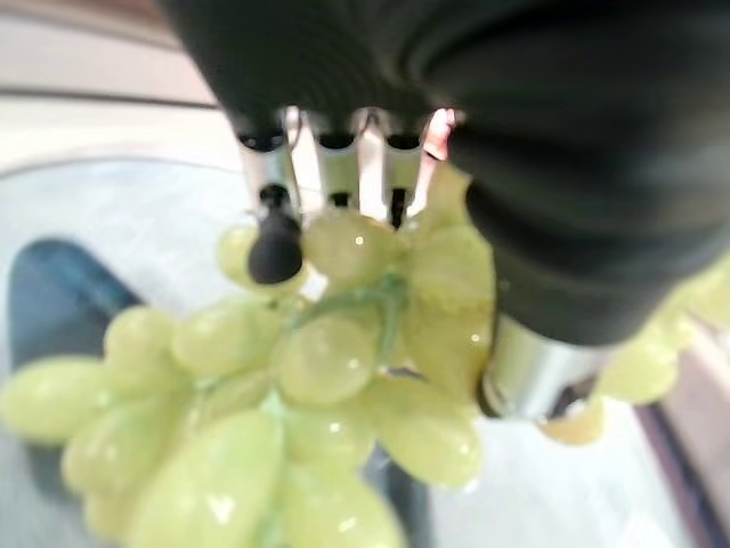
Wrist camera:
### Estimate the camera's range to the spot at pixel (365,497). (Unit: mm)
Estimated at 89 mm.

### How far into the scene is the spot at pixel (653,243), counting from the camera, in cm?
The depth is 4.8 cm.

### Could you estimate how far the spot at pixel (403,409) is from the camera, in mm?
Depth: 94 mm.

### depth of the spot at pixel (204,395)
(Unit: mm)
Its depth is about 112 mm.

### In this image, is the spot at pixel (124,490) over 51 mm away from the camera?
yes

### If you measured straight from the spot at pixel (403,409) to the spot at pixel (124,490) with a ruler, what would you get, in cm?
Around 7.3 cm.

